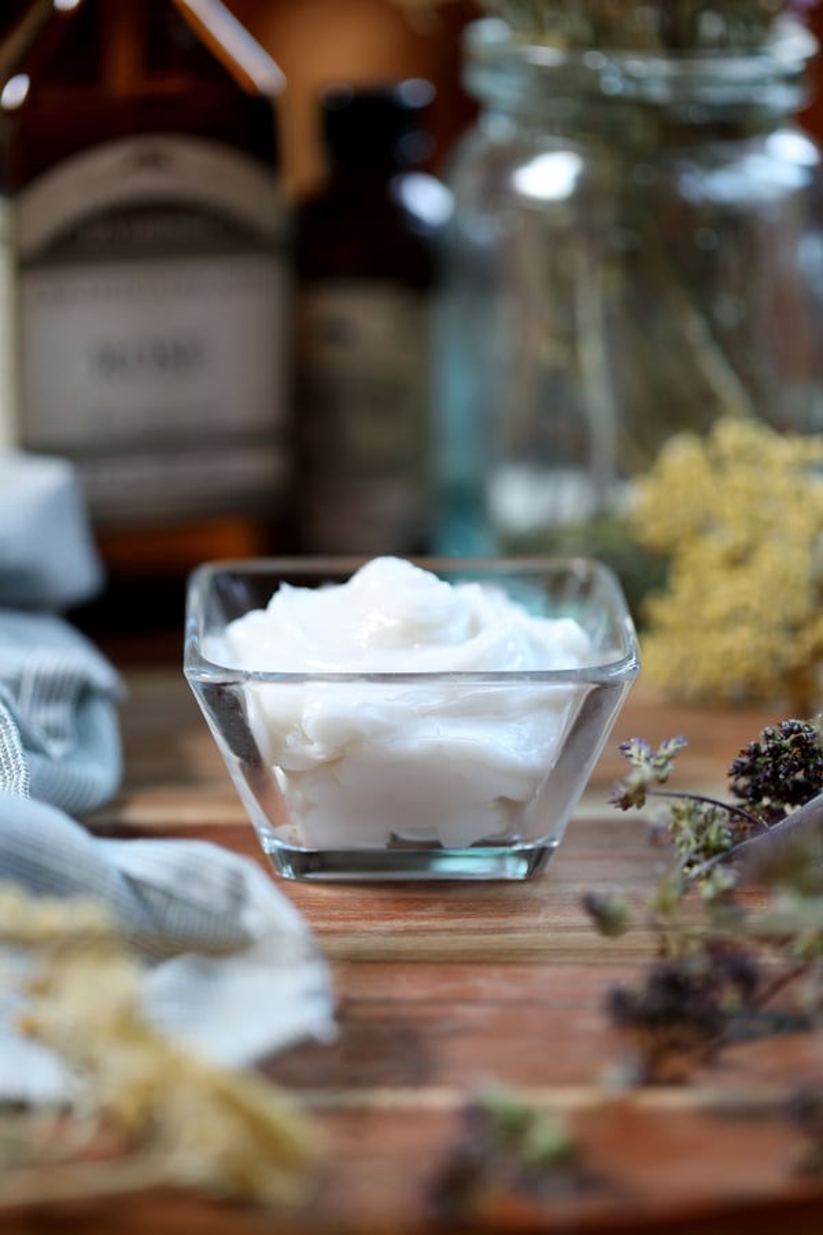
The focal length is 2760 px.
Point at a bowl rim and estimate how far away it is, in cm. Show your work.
Location: (434, 563)
Edge pixels: (187, 616), (635, 629)
Size in pixels = sqrt((635 - 187)^2 + (629 - 616)^2) = 448 px
Real size: about 8.2 cm
Depth = focal length * real size / size in pixels = 2760 * 8.2 / 448 = 50.5 cm
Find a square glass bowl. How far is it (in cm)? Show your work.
Location: (410, 730)
Edge pixels: (213, 734), (612, 722)
Size in pixels = sqrt((612 - 213)^2 + (734 - 722)^2) = 399 px
Real size: about 6.6 cm
Depth = focal length * real size / size in pixels = 2760 * 6.6 / 399 = 45.7 cm
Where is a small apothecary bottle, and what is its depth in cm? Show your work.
Location: (366, 325)
Edge pixels: (358, 552), (379, 87)
Size in pixels = sqrt((379 - 358)^2 + (552 - 87)^2) = 465 px
Real size: about 10.6 cm
Depth = focal length * real size / size in pixels = 2760 * 10.6 / 465 = 62.9 cm
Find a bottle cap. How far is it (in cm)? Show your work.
Location: (377, 124)
Edge pixels: (323, 126), (428, 120)
Size in pixels = sqrt((428 - 323)^2 + (126 - 120)^2) = 105 px
Real size: about 2.4 cm
Depth = focal length * real size / size in pixels = 2760 * 2.4 / 105 = 63.1 cm
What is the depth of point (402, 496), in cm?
64.6
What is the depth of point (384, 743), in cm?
45.2
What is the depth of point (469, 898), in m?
0.464
